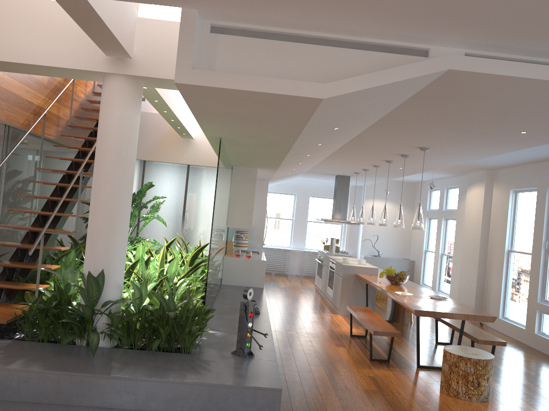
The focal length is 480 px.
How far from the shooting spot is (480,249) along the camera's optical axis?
8.44 m

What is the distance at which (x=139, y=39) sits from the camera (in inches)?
152

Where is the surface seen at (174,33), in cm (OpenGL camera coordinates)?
(-81, 140, -387)

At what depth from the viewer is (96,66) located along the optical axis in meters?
3.83

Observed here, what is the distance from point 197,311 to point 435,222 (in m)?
8.09

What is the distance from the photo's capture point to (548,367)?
583cm

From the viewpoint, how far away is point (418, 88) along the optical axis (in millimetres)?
3249

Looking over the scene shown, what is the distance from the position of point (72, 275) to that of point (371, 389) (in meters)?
2.90

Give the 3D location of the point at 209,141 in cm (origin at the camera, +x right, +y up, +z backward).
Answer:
(-69, 68, -502)

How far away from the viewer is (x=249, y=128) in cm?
405

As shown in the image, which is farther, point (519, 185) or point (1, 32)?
point (519, 185)

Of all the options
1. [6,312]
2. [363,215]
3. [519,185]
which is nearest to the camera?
[6,312]

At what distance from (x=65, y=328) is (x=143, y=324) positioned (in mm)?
592

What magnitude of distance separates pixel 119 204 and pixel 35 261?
151 centimetres

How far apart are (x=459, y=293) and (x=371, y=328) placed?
445cm

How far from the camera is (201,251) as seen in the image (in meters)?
6.52

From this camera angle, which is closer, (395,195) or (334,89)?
(334,89)

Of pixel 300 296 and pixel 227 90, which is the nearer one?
pixel 227 90

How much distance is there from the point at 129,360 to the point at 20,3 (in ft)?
9.69

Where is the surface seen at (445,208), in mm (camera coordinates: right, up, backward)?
(3771, -77, -10499)

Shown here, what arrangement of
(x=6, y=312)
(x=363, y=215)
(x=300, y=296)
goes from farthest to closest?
(x=300, y=296) > (x=363, y=215) > (x=6, y=312)

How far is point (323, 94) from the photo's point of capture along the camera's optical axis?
280cm

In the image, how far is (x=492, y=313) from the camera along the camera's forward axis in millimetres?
8033
